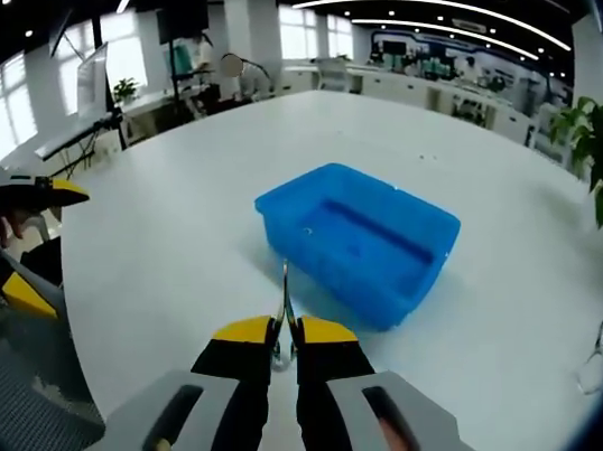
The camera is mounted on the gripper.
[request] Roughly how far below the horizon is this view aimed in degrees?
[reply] 41°
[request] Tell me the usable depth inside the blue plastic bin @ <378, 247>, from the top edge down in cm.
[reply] 4.9 cm
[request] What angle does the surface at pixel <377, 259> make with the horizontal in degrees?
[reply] 1°
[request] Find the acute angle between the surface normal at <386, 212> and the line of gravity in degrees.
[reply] 81°
